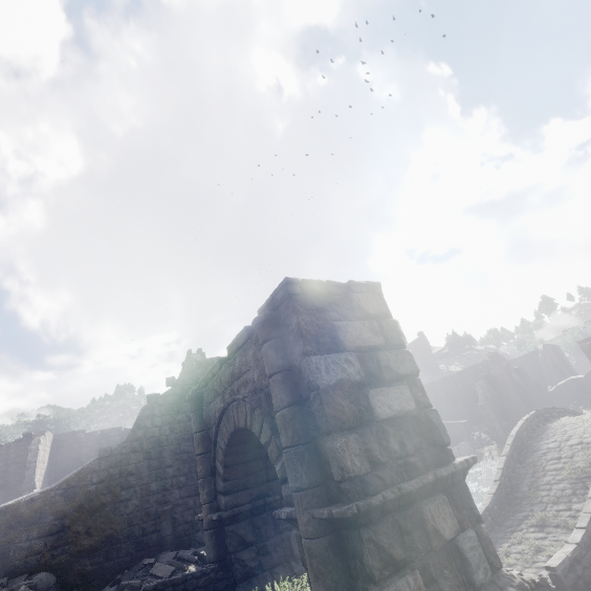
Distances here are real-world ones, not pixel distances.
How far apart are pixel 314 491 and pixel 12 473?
3269 cm

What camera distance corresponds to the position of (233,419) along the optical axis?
8.52 meters

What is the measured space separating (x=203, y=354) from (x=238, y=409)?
422 inches

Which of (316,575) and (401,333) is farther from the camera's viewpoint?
(401,333)

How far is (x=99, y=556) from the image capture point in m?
11.6

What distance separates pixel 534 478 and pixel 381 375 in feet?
41.1

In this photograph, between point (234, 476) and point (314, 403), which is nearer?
point (314, 403)

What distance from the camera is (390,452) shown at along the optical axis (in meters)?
5.64

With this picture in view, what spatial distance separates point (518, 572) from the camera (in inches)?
267

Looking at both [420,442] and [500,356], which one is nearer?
[420,442]

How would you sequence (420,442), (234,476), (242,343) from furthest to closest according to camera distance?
(234,476), (242,343), (420,442)

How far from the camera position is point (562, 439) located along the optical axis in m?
15.0

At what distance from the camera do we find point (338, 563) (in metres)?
4.94

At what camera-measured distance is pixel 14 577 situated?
1043cm

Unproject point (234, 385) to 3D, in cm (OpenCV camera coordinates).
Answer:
(-159, 235, 854)

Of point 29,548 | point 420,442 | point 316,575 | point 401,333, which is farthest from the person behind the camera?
point 29,548

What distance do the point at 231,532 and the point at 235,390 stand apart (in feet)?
12.4

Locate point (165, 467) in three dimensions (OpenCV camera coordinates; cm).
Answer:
(-541, 720, 1371)

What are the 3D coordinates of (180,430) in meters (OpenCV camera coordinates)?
(-5.07, 6.01, 14.58)

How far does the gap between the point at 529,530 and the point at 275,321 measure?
41.2 feet

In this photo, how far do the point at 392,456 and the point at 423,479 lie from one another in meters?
0.54

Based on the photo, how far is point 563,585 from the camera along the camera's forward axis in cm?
860

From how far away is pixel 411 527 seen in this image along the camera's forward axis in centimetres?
514
